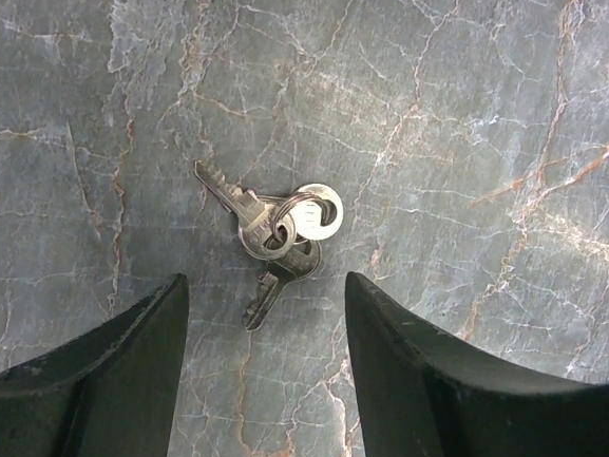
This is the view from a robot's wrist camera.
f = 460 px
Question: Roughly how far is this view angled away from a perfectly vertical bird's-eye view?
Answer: Approx. 19 degrees

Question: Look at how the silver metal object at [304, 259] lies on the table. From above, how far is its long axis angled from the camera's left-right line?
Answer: Approx. 42 degrees

